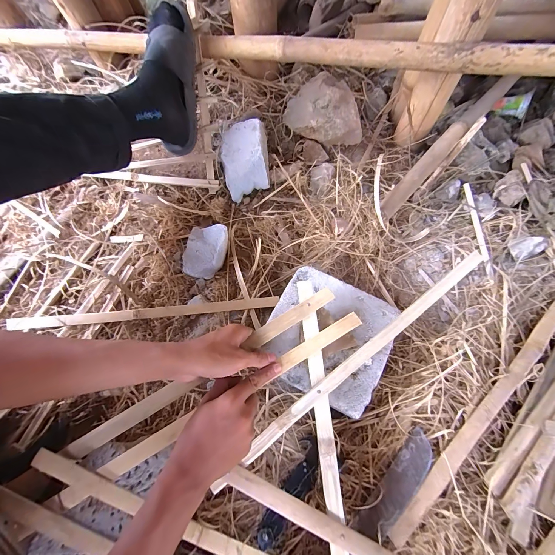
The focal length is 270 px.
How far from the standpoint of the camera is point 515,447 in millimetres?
390

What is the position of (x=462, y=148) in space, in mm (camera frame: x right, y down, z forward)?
(437, -306, 629)

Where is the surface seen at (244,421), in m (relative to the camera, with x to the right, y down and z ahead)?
(-0.041, 0.175, 0.324)

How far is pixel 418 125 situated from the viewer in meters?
0.636

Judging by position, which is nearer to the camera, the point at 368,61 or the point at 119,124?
the point at 119,124

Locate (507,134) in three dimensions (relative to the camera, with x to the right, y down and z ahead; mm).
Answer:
(643, -401, 744)

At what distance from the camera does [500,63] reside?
464mm

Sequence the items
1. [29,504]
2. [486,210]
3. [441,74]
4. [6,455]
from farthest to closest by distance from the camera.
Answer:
[486,210], [441,74], [6,455], [29,504]

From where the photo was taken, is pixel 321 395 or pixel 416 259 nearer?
pixel 321 395

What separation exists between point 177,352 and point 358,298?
1.001 feet

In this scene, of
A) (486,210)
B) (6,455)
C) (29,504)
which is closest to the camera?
(29,504)

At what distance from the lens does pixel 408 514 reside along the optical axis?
1.218 feet

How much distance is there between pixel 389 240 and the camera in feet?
2.011

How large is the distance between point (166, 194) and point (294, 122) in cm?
35.3

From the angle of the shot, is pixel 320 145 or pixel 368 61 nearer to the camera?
pixel 368 61

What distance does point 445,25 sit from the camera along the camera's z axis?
488mm

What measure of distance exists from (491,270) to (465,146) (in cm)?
31.1

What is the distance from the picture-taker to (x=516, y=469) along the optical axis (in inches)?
14.85

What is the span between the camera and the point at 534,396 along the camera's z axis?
43.5 cm

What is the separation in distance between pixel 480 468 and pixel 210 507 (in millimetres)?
406

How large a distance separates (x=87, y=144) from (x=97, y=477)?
50.0 cm

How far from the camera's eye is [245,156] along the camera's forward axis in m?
0.573

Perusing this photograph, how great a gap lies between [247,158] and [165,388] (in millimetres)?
467
